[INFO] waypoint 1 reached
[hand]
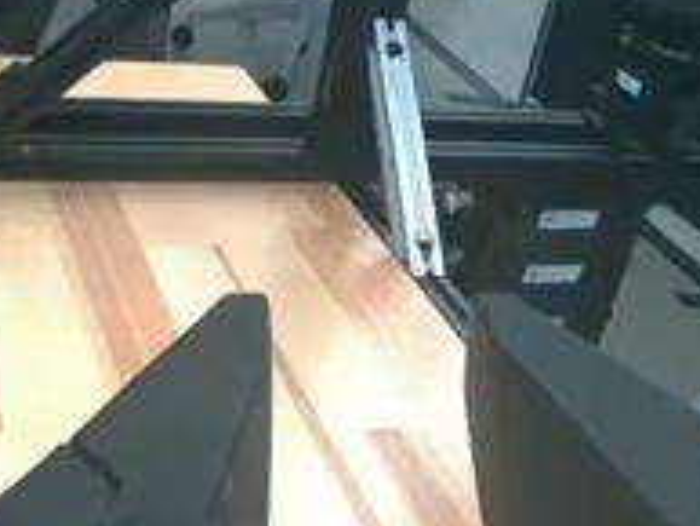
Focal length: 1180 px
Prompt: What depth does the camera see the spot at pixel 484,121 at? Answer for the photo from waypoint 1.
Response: About 81.4 cm.

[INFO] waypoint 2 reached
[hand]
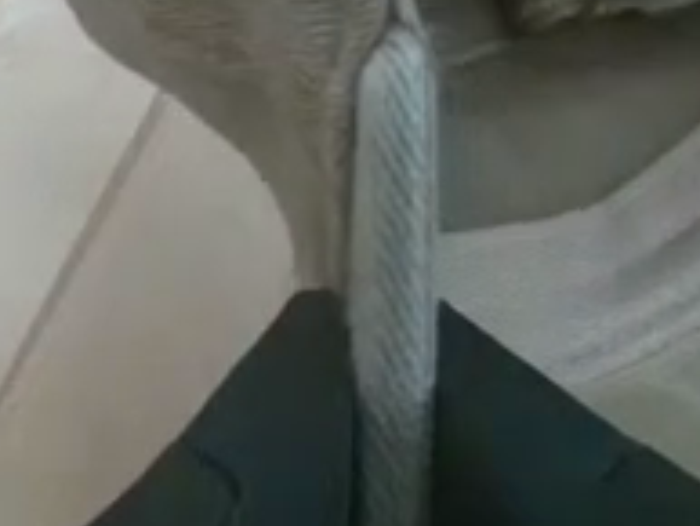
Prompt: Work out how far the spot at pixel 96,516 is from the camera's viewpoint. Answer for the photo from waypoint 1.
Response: That's 6.5 cm.

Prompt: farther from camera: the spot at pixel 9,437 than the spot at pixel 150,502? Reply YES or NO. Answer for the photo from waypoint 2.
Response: YES

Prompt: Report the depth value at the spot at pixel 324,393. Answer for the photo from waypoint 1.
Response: 53.6 cm or so.

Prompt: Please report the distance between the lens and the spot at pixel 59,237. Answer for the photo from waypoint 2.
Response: Looks like 24.0 cm.

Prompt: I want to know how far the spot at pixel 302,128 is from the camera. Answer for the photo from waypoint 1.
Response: The spot at pixel 302,128 sits about 73.8 cm away.

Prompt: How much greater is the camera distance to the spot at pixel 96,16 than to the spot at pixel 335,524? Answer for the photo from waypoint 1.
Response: 16.1 cm behind.

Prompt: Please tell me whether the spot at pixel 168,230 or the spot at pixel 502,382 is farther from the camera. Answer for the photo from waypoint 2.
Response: The farther one is the spot at pixel 168,230.

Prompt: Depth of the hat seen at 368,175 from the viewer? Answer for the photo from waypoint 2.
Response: I'd say 9.2 cm.

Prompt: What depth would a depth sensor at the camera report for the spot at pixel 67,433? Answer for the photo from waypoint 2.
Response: Roughly 21.6 cm from the viewpoint.

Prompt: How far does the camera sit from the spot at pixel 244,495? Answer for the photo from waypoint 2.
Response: 6.8 cm.

